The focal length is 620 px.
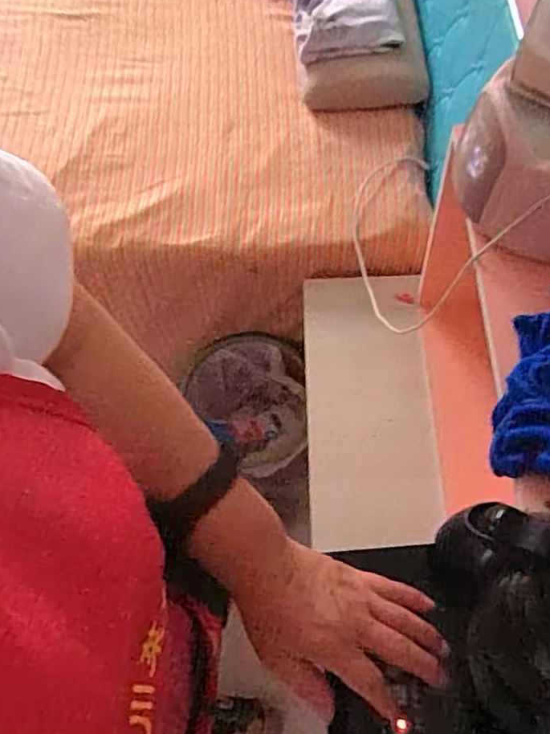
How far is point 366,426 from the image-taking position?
838 mm

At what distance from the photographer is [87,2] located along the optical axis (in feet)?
4.121

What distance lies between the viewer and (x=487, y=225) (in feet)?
1.752

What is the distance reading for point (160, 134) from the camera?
1089 mm

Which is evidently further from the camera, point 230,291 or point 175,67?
point 175,67

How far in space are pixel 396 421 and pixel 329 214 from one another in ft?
1.109

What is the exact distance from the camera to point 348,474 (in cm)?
81.9

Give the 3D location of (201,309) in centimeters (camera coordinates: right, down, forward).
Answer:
(-11.1, -9.3, 107.3)

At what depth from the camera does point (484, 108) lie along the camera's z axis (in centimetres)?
49.9

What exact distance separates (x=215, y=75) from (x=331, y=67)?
23.0 cm

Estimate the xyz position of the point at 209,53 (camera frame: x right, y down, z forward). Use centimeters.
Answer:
(-10.4, -56.5, 118.0)

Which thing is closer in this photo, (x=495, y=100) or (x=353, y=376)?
(x=495, y=100)

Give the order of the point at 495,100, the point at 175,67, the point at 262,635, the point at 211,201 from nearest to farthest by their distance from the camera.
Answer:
the point at 262,635, the point at 495,100, the point at 211,201, the point at 175,67

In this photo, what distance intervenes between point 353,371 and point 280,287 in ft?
0.664

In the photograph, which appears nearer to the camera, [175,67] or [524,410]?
[524,410]

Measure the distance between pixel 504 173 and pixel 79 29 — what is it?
1.013 metres

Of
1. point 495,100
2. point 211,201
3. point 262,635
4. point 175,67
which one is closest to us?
point 262,635

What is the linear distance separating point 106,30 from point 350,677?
3.969 feet

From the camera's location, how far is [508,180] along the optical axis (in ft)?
1.612

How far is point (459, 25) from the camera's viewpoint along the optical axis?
89.8cm

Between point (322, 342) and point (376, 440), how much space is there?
0.164m

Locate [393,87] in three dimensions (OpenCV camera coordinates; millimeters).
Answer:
(201, -446, 1000)

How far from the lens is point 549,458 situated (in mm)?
425
